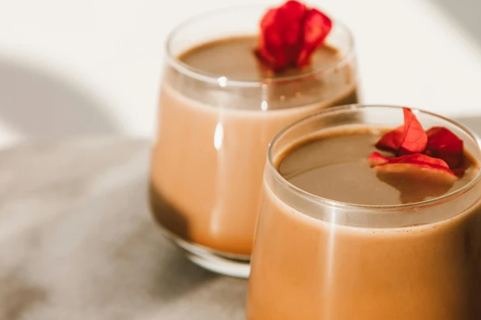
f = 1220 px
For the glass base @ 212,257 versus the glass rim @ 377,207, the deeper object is the glass base.
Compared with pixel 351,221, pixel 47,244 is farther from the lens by 6.1 inches.
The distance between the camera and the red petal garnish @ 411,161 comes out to 16.3 inches.
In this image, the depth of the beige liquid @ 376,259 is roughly 15.1 inches.
